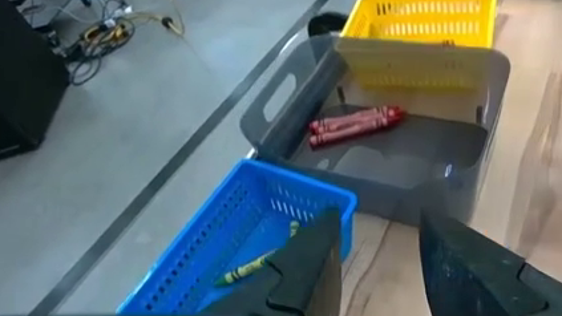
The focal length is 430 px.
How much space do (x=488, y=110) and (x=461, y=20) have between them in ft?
0.513

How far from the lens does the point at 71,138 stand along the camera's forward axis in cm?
214.4

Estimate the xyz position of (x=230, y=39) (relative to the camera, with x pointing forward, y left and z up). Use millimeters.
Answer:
(2324, 257, 629)

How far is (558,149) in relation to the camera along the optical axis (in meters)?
0.337

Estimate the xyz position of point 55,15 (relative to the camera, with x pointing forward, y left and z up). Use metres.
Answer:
(2.973, 1.437, 0.923)

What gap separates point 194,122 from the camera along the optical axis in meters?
1.928

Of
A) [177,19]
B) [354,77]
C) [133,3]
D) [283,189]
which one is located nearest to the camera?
[283,189]

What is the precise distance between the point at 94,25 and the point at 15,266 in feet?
5.451

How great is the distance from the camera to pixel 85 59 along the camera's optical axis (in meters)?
2.637

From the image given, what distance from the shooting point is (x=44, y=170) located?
6.669ft

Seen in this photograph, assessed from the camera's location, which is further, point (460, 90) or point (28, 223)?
point (28, 223)

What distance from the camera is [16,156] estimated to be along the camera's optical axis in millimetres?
2174

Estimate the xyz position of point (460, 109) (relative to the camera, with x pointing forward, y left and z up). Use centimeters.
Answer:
(38.9, -17.0, 4.6)

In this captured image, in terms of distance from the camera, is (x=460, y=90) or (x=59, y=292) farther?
(x=59, y=292)

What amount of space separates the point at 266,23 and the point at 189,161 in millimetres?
971

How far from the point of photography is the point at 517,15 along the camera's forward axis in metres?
0.466

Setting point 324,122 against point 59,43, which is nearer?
point 324,122

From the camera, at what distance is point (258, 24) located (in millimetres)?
2348

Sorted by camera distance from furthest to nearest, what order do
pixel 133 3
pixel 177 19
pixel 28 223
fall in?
1. pixel 133 3
2. pixel 177 19
3. pixel 28 223

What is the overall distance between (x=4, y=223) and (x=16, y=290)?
37.4 cm

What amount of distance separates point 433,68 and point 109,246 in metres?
1.481

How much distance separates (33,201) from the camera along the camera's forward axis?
6.268 ft
